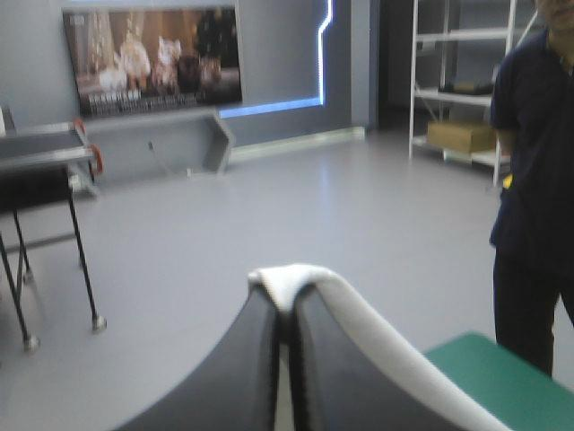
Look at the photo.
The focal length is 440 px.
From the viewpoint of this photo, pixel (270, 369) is 0.08 m away.
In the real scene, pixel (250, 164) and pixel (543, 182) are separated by 4.73 m, point to point.
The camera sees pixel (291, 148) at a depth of 6.06 m.
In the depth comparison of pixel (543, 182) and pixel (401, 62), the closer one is pixel (543, 182).
